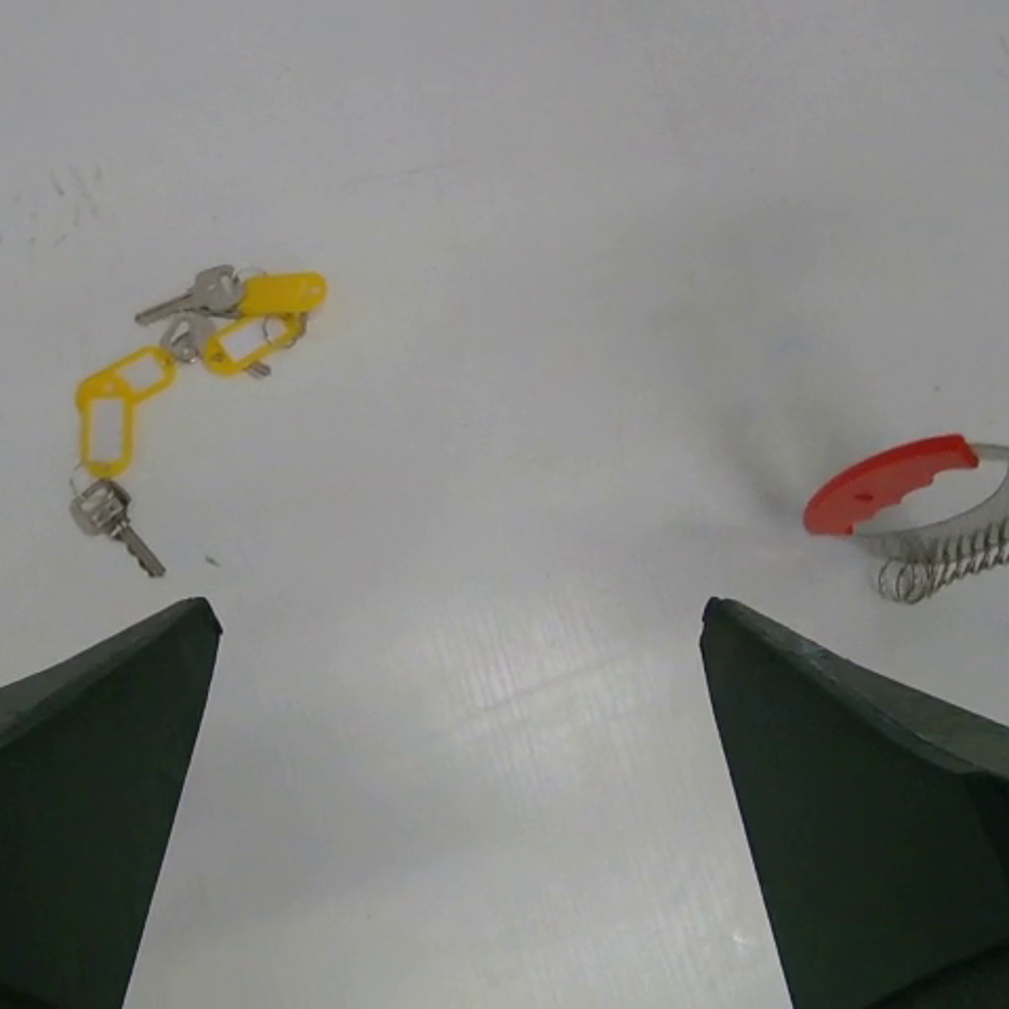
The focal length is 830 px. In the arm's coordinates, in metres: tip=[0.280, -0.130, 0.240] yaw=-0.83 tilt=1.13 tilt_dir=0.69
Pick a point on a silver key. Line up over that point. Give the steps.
Silver key: pixel (97, 509)
Going straight down, the gripper lands at: (405, 677)
Offset right in the image ≈ -0.141 m
Offset up in the image ≈ 0.072 m
Image right, in the arm's axes = (cos(yaw), sin(yaw)) = (cos(-0.83), sin(-0.83)) = (0.675, -0.738)
Image up, in the arm's axes = (-sin(yaw), cos(yaw)) = (0.738, 0.675)
Move = offset right · image right + offset up · image up = -0.141 · (0.675, -0.738) + 0.072 · (0.738, 0.675) = (-0.042, 0.153) m
Target = tip + move = (0.280, -0.130) + (-0.042, 0.153) = (0.238, 0.023) m
Distance to move = √((-0.042)² + 0.153²) = 0.159 m
Lined up before the move (within 0.02 m)? 0.159 ≥ 0.02, so no
